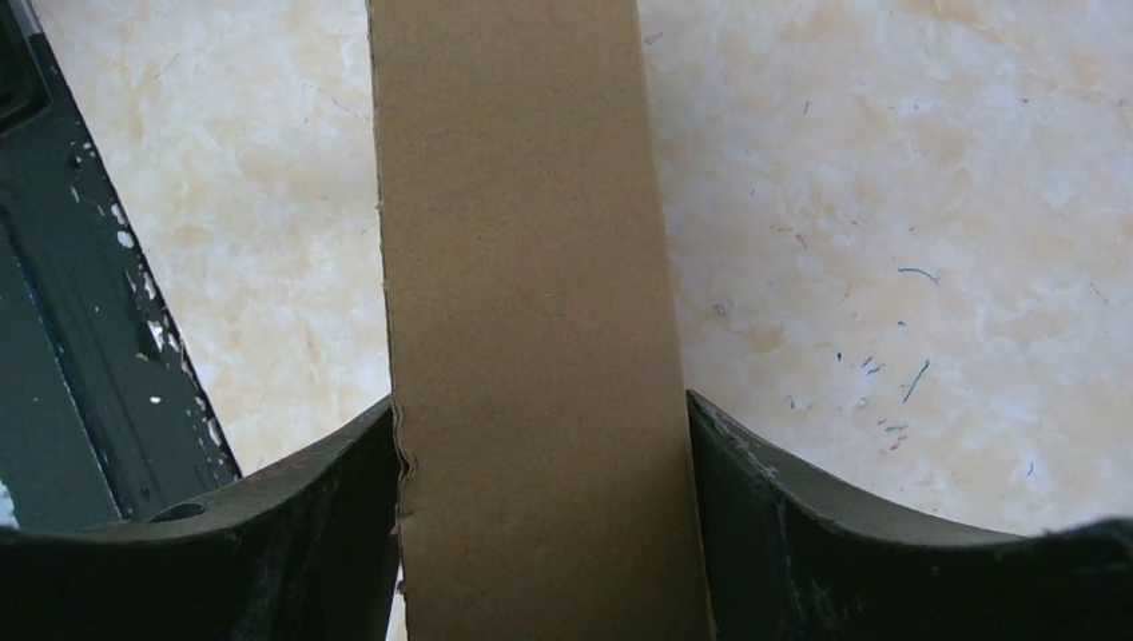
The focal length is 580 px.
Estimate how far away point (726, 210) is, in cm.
30.3
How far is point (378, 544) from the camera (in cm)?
11.4
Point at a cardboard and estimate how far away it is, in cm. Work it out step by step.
Location: (548, 524)
Edges: (389, 329), (673, 311)
Size in the image = √((673 - 389)² + (329 - 311)²) = 285 px
Real size ≈ 5.7 cm
Depth = focal length · real size / size in the image = 580 · 5.7 / 285 = 11.6 cm
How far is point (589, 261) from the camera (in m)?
0.117
